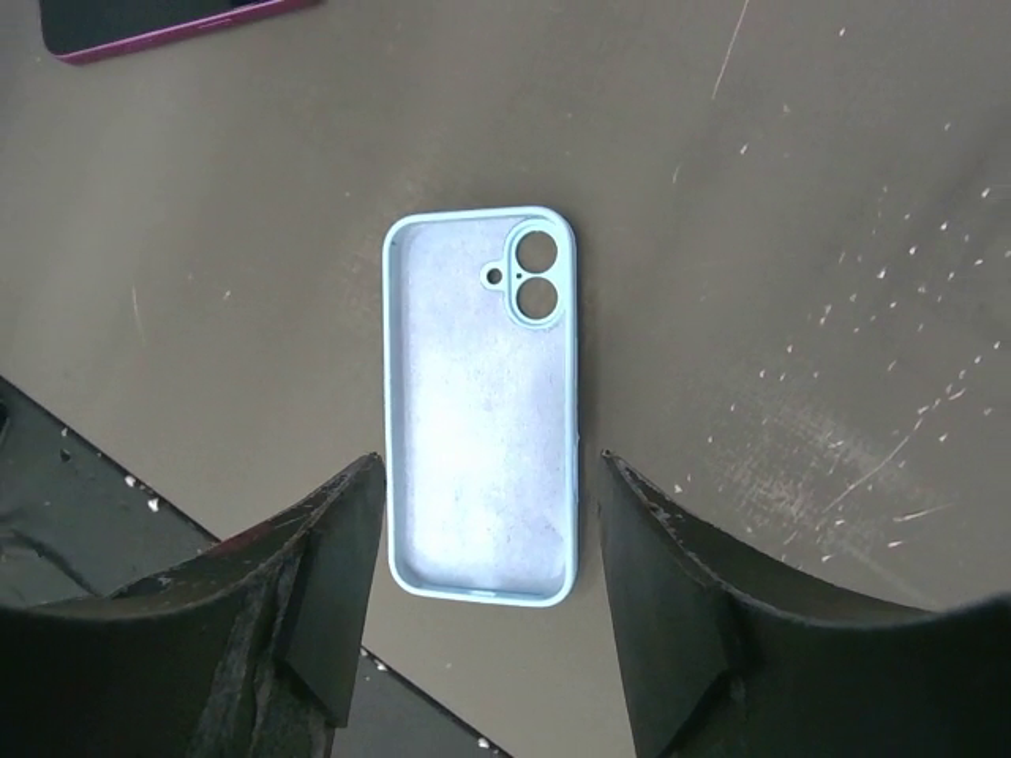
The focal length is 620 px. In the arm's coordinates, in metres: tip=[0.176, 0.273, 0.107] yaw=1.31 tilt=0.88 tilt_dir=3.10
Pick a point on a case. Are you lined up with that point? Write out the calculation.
Case: pixel (481, 405)
Spot straight below the gripper: (555, 432)
Offset right in the image ≈ -0.030 m
Offset up in the image ≈ 0.009 m
Image right, in the arm's axes = (cos(yaw), sin(yaw)) = (cos(1.31), sin(1.31)) = (0.258, 0.966)
Image up, in the arm's axes = (-sin(yaw), cos(yaw)) = (-0.966, 0.258)
Move = offset right × image right + offset up × image up = -0.030 × (0.258, 0.966) + 0.009 × (-0.966, 0.258) = (-0.016, -0.027) m
Goal = tip + move = (0.176, 0.273) + (-0.016, -0.027) = (0.160, 0.246) m
Distance to move = √((-0.016)² + (-0.027)²) = 0.031 m
Lined up (within 0.02 m)? 0.031 ≥ 0.02, so no
